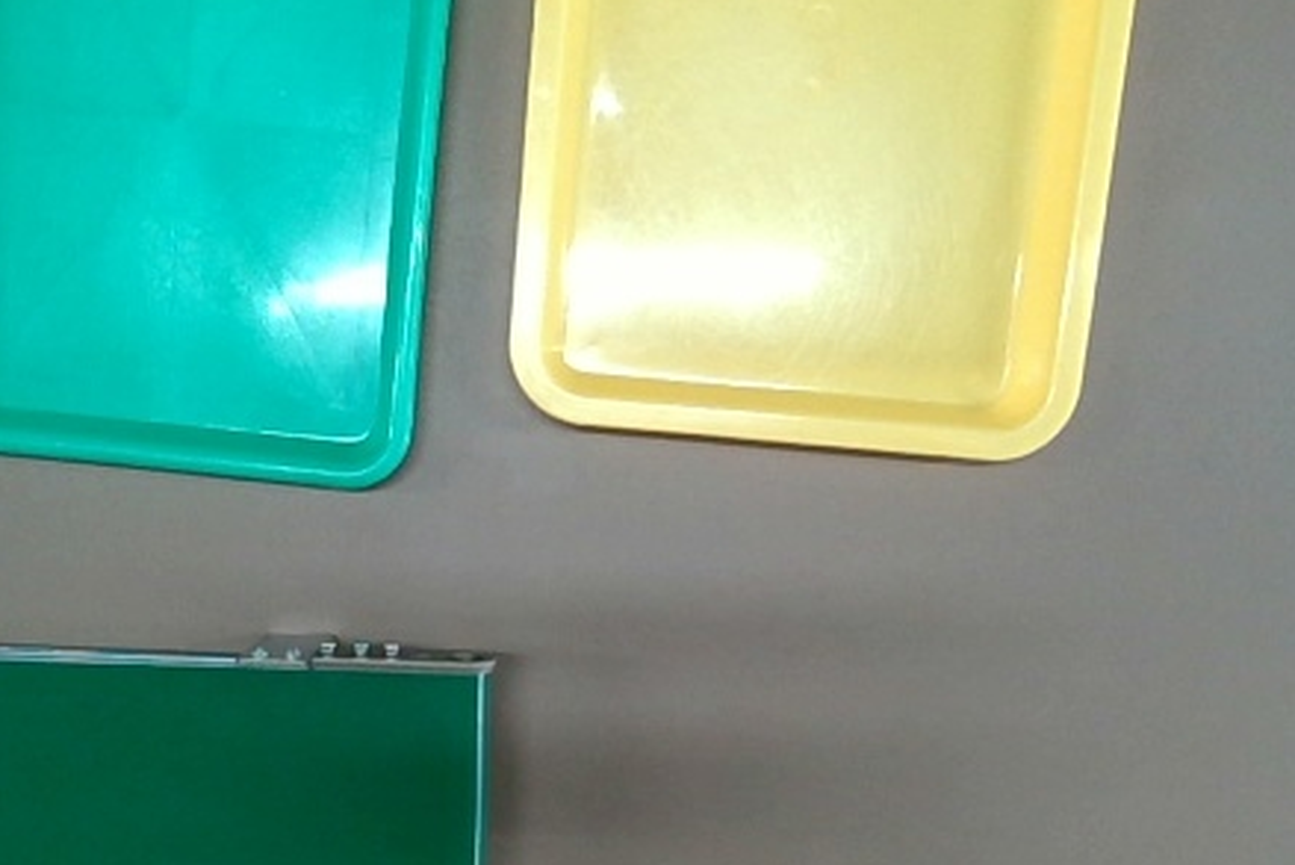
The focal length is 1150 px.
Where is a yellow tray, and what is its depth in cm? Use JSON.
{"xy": [827, 81], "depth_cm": 53.6}
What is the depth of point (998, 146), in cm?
53.7
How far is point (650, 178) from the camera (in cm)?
54.4
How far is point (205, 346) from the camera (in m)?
0.56
